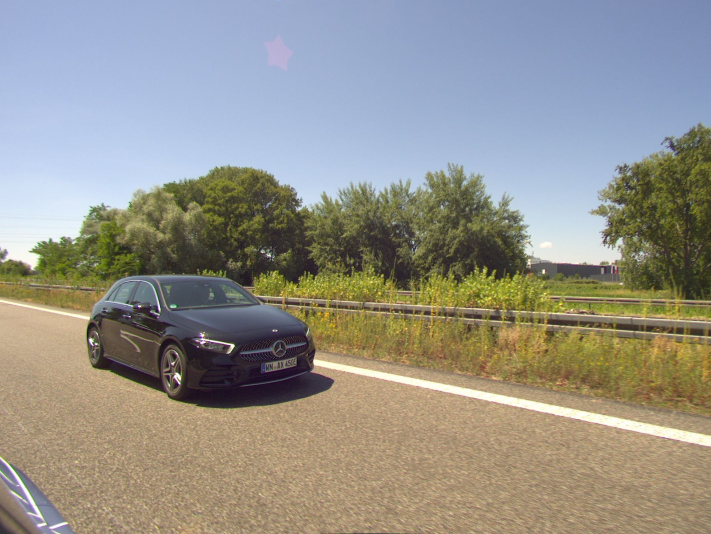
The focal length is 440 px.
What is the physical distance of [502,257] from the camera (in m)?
36.6

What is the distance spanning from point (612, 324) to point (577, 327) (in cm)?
52

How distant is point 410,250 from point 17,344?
122ft

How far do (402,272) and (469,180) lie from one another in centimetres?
1190

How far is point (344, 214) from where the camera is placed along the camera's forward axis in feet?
156

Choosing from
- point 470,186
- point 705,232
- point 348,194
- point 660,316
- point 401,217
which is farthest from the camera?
point 705,232

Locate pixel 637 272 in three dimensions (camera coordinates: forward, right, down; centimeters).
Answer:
(7767, 5079, 98)

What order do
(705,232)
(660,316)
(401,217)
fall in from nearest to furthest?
(660,316), (401,217), (705,232)

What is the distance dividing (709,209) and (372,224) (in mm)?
46760

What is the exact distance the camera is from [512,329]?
691 cm

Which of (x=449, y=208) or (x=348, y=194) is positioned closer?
(x=449, y=208)

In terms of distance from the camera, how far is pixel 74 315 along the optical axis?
54.9ft

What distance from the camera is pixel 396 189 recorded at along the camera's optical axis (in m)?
46.6

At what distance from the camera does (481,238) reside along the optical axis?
3237cm

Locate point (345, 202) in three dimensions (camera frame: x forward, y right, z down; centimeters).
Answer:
(4528, -92, -640)

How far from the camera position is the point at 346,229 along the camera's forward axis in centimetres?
4338

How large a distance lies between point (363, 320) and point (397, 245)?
34823mm

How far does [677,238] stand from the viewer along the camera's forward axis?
58.5m

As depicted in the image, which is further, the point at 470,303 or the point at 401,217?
the point at 401,217

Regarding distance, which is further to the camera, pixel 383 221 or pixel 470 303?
pixel 383 221

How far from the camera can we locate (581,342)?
604 centimetres

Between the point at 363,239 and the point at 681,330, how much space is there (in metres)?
38.4

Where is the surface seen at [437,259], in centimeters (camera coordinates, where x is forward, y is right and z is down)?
(3951, 738, -64)
